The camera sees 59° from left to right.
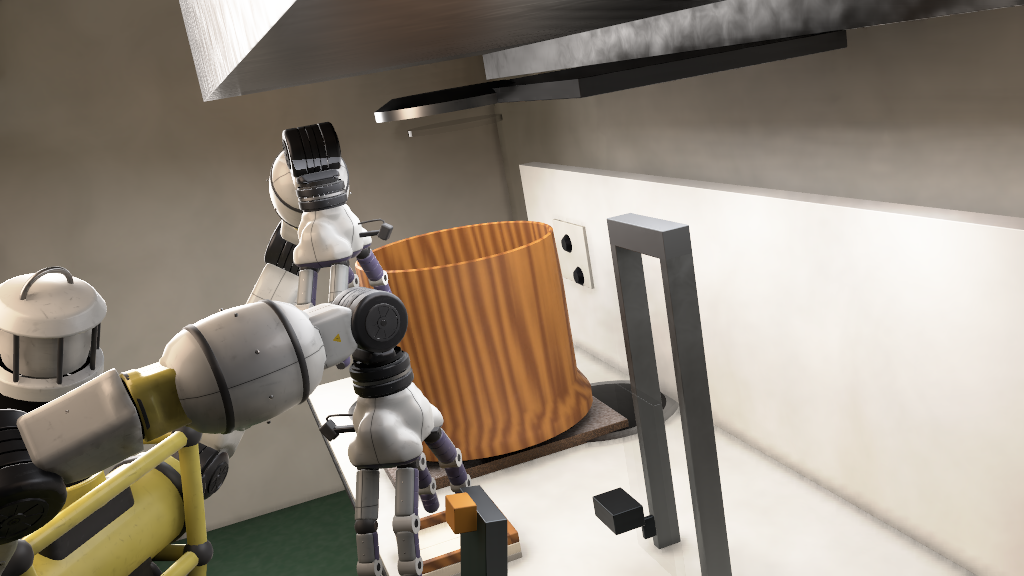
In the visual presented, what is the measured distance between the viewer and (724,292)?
2105 millimetres

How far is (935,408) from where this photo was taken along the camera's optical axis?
1.540m

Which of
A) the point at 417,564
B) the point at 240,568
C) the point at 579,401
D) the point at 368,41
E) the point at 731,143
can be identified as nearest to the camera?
the point at 368,41

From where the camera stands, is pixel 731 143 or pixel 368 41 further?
pixel 731 143

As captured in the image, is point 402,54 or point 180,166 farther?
point 180,166

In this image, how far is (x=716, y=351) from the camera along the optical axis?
2.206 m

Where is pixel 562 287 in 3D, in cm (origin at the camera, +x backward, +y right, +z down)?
(-237.1, 13.2, -0.1)

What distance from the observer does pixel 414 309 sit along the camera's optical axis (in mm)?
2180

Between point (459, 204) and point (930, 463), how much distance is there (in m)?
3.135

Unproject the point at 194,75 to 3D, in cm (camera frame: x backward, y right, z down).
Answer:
(-396.5, -139.2, -93.2)

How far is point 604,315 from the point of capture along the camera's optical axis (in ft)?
9.253

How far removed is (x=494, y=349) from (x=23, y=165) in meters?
2.661

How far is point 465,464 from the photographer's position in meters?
2.259

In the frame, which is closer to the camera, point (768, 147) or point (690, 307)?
point (690, 307)

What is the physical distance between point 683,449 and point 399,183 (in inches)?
99.11

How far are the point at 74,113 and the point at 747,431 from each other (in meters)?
3.134

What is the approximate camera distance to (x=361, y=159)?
14.010ft

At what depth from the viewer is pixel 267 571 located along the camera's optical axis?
3860 millimetres

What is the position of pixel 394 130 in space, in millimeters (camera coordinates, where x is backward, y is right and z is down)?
(-4299, -559, -749)

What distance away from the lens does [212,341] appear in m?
1.067

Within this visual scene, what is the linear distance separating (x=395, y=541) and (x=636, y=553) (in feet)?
1.797

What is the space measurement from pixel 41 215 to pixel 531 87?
10.060 feet

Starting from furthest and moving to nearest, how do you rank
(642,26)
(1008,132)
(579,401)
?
(579,401) → (642,26) → (1008,132)
